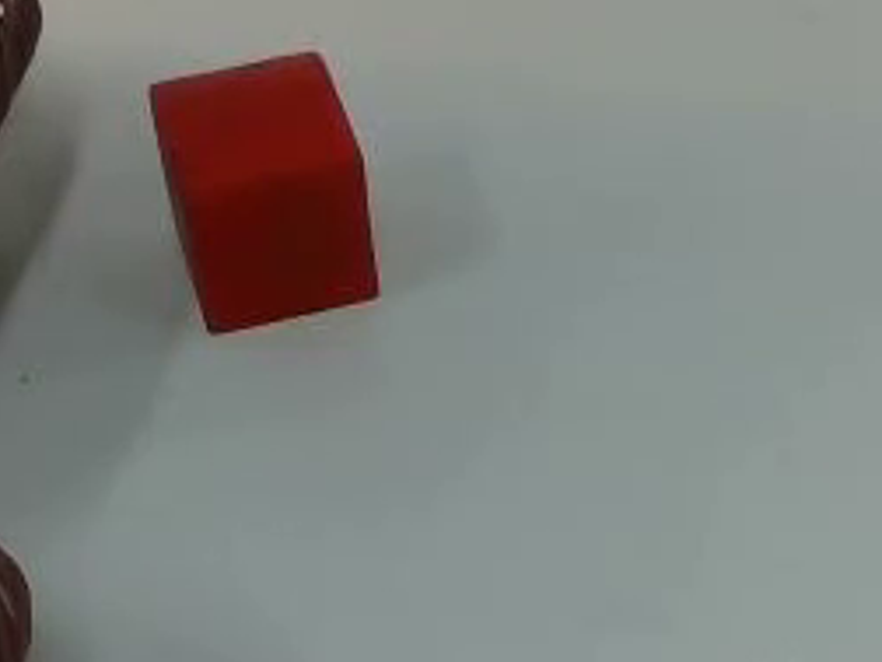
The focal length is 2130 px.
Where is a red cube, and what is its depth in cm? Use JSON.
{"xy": [260, 187], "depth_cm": 55.0}
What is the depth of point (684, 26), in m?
0.663
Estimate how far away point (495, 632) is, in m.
0.508
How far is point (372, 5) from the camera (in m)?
0.679
